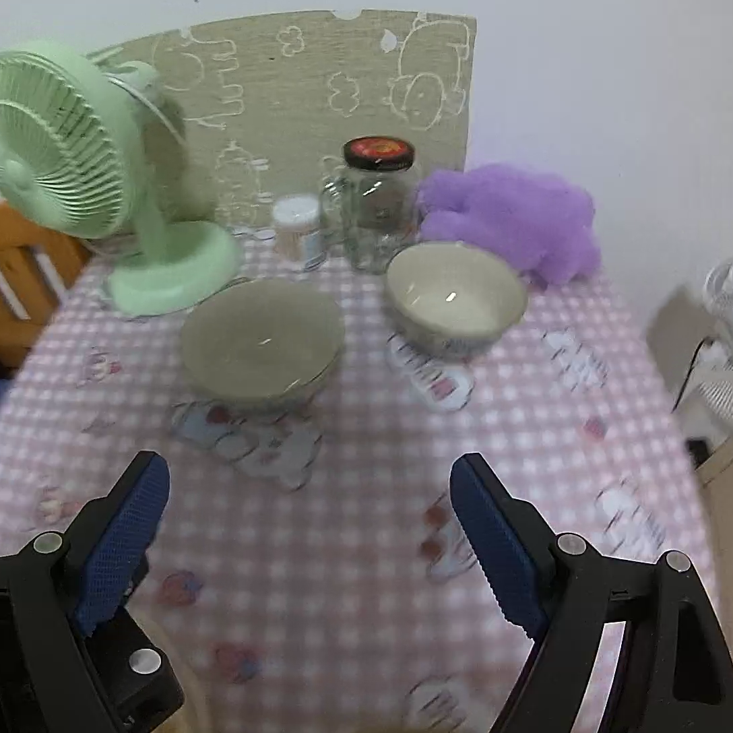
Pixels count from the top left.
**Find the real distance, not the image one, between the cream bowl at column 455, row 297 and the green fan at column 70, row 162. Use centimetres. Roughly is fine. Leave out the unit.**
36

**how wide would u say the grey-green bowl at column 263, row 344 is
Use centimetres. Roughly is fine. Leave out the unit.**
13

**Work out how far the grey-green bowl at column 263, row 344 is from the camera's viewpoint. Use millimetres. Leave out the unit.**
353

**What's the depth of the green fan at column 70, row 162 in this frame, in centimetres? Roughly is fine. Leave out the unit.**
26

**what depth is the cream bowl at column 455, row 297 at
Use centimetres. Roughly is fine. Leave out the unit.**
37

